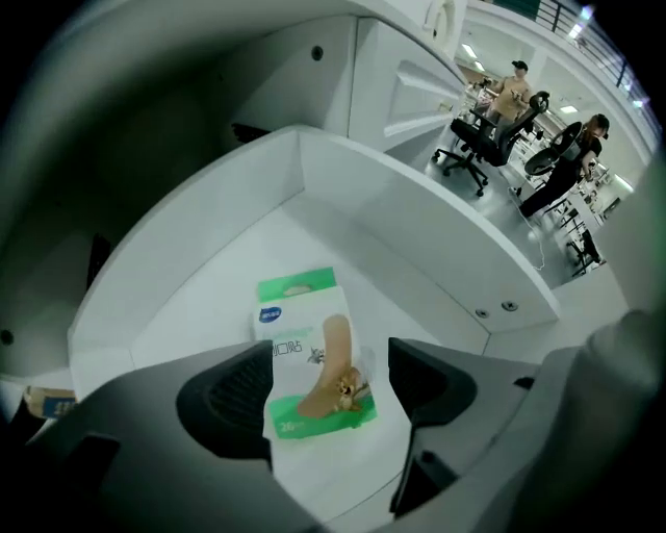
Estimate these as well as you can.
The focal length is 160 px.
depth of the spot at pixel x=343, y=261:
17.8 centimeters
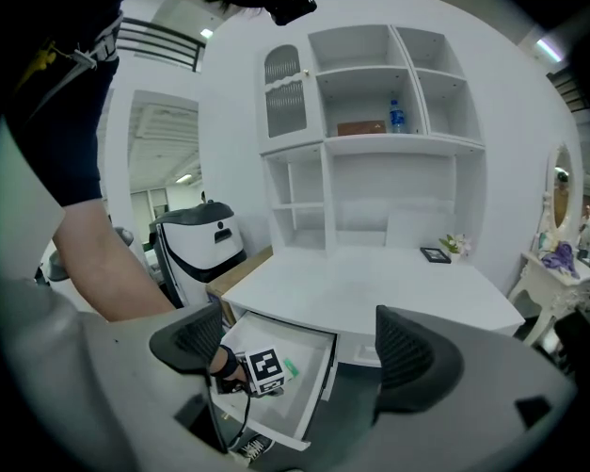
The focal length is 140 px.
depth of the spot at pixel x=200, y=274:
84.1 centimeters
